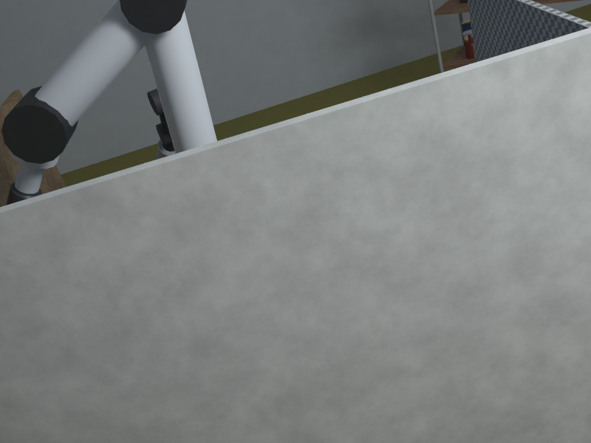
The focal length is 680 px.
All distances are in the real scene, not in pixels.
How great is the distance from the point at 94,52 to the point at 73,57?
0.043 m

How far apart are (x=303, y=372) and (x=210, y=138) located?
484 millimetres

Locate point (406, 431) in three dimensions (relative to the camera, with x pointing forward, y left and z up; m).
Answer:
(1.106, -0.182, -0.344)

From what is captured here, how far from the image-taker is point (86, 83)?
45.70 inches

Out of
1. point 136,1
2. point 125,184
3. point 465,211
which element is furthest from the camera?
point 136,1

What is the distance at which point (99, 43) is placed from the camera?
3.743ft

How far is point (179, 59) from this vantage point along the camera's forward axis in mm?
1176

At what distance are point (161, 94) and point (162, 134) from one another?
0.551 metres

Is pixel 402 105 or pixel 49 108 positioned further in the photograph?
pixel 49 108

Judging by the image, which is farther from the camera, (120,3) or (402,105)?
(120,3)

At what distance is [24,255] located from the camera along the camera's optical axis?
876 mm

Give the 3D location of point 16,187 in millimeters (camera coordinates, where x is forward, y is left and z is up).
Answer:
(1264, 521, 63)

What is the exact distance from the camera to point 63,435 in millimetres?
1017

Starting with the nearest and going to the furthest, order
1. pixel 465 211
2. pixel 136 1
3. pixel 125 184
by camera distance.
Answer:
1. pixel 125 184
2. pixel 465 211
3. pixel 136 1

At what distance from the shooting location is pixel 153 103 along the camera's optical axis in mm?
1526

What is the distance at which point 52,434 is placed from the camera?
39.92 inches

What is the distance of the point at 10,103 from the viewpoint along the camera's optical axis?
1.918 m

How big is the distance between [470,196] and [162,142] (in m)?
1.119

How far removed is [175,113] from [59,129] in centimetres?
20.1

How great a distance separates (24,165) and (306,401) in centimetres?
66.4

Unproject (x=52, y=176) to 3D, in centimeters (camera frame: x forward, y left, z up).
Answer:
(208.3, 74.7, 14.0)

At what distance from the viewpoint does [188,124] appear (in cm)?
122.9
